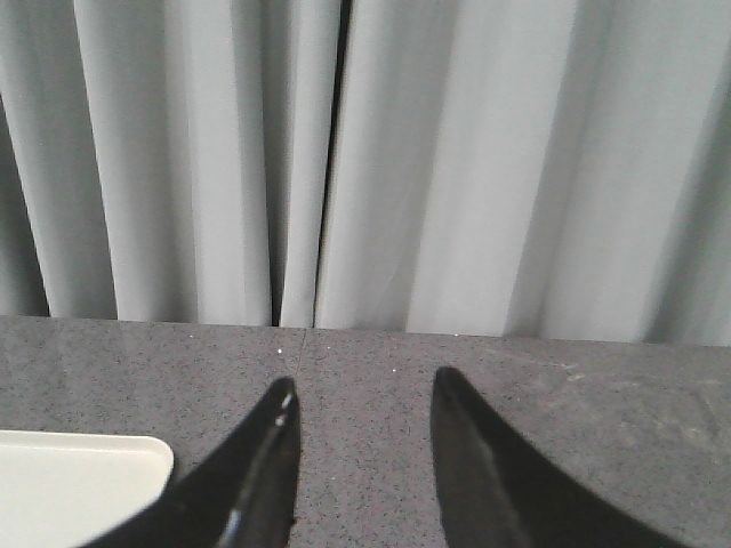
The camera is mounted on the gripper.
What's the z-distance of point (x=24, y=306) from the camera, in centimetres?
70.4 centimetres
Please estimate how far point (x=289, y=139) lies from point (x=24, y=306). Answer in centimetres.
40.4 centimetres
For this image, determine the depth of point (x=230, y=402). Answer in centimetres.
56.3 centimetres
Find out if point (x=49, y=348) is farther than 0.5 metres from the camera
Yes
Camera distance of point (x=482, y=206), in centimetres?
64.1 centimetres
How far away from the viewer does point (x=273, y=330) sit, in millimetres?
681 millimetres
